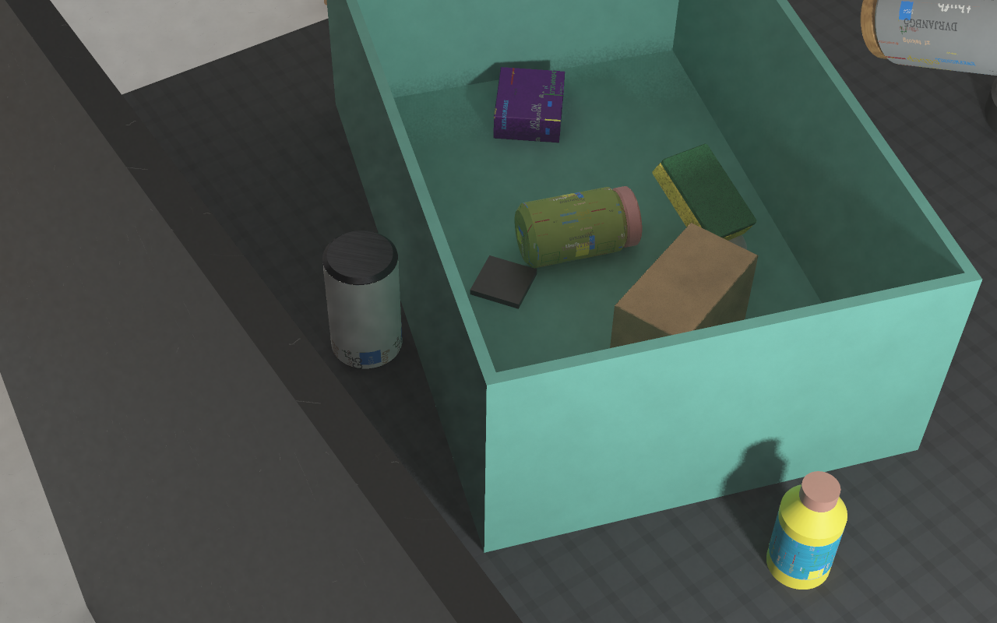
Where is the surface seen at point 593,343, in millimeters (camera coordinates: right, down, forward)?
(89, 30, 1374)

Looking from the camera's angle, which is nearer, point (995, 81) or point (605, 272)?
point (605, 272)

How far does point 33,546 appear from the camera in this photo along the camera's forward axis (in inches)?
89.13

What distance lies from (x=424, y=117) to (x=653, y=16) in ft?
0.93

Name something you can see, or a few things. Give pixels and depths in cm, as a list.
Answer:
- sponge [704,193]: 138.9 cm
- can [363,299]: 127.6 cm

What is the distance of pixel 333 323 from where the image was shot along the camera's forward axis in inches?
51.91

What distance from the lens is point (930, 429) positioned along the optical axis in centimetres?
131.5

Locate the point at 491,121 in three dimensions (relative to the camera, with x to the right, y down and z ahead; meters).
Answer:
(-0.007, -0.205, 1.584)

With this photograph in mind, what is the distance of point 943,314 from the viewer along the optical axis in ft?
3.79

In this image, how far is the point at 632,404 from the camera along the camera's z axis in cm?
112.5

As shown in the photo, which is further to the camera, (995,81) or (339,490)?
(995,81)

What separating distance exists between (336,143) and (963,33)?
2.205ft

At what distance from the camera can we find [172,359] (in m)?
0.79

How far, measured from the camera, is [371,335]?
131.3cm

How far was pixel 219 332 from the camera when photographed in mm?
668

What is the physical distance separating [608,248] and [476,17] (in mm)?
317

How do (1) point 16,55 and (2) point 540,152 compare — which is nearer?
(1) point 16,55

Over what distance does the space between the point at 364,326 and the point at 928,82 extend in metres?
0.74
